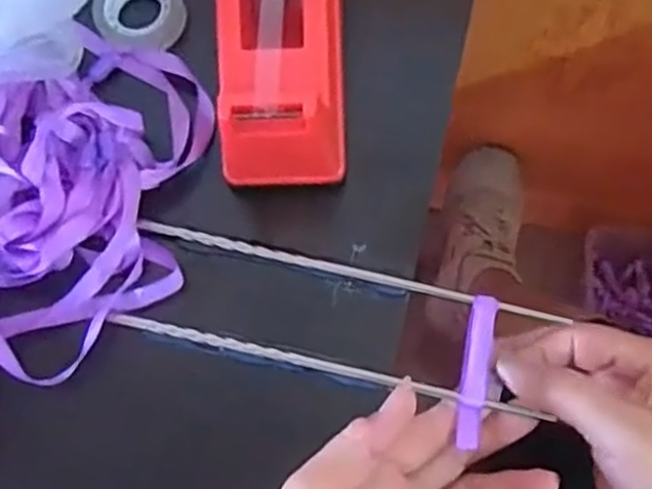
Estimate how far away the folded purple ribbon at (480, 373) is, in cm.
36.3
